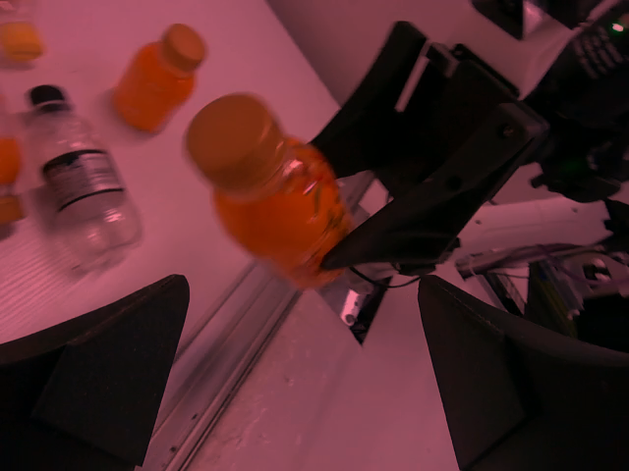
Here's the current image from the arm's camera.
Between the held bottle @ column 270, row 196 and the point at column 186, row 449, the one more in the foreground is the held bottle @ column 270, row 196.
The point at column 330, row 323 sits five hundred twenty-nine millimetres from the camera.
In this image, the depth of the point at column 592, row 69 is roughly two hundred eighteen millimetres.
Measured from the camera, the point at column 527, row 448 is seventy-five millimetres away.
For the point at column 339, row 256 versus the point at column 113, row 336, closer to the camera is the point at column 113, row 336.
